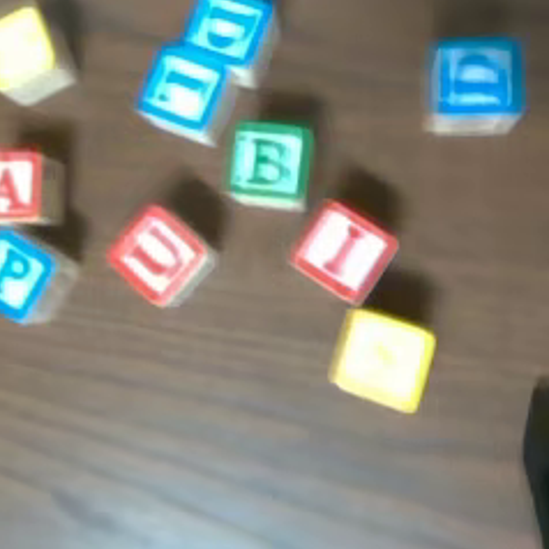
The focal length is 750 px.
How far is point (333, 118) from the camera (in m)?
0.325
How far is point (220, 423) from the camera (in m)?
0.317
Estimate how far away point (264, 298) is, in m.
0.321
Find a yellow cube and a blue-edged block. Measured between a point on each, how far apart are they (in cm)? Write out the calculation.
Yellow cube: at (386, 349), depth ≈ 27.8 cm
Blue-edged block: at (478, 86), depth ≈ 28.5 cm
Offset across the image ≈ 10.5 cm
Depth offset = 28.5 − 27.8 = 0.7 cm
Total distance = √(offset across the image² + depth offset²) = √(10.5² + 0.7²) = 10.5 cm
